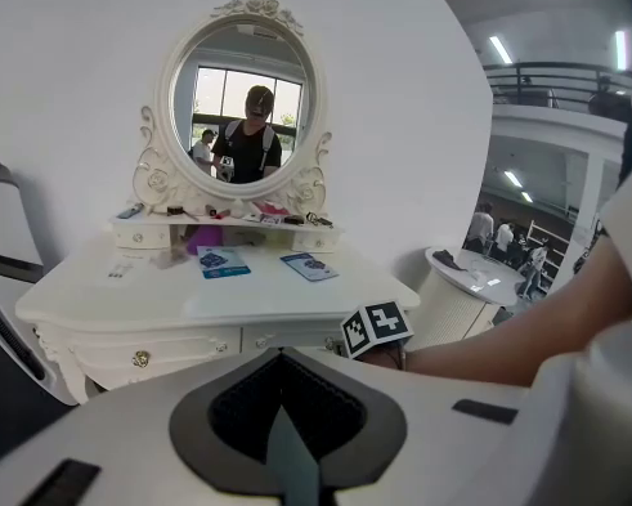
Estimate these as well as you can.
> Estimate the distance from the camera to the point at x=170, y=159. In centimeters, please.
Roughly 44.4 cm
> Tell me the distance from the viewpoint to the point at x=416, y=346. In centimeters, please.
Roughly 102.0 cm
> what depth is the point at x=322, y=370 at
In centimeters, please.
Roughly 7.9 cm
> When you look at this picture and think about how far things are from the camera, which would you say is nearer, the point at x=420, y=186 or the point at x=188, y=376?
The point at x=188, y=376
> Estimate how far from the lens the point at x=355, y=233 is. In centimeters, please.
Roughly 87.9 cm
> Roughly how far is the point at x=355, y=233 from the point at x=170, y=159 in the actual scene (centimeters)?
Roughly 76.7 cm
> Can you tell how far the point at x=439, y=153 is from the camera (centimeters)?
Roughly 93.8 cm
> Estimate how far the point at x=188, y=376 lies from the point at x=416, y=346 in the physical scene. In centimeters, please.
Roughly 124.5 cm
